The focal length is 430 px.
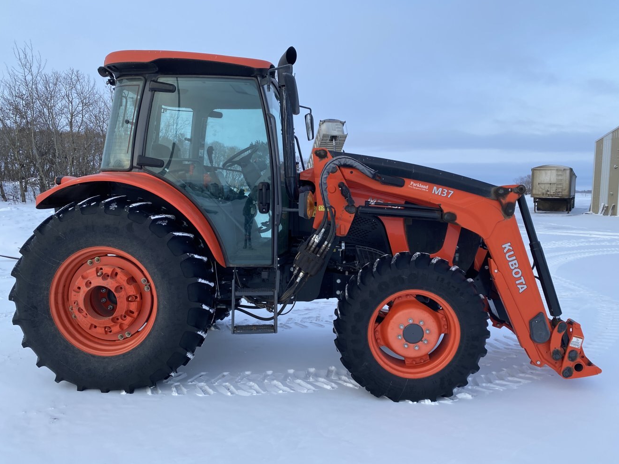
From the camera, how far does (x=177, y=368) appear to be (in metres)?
2.97

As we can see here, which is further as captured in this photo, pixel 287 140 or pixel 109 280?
pixel 287 140

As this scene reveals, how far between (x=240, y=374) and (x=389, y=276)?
1274 mm

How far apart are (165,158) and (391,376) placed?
2.04 m

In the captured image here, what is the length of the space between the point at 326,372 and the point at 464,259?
1265mm

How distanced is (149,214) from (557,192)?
2720 cm

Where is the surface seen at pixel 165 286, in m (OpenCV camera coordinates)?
(-0.89, 0.34, 2.67)

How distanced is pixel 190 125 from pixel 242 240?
85 cm

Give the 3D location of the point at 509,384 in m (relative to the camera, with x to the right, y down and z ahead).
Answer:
(1.34, 1.02, 2.90)

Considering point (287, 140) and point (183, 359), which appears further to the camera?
point (287, 140)

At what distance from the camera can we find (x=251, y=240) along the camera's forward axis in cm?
296

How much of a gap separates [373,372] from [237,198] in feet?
4.75

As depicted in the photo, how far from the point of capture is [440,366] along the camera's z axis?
8.91 ft

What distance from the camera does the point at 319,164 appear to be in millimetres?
2854

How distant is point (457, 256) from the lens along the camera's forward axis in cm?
307

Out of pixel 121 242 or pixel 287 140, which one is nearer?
pixel 121 242

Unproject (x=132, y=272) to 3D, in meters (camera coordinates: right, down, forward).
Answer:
(-1.14, 0.26, 2.77)

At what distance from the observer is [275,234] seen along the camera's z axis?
2.95 m

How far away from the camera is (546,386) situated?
9.36ft

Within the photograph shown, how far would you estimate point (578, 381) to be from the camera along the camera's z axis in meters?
2.92

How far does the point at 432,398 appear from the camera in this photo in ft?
8.76
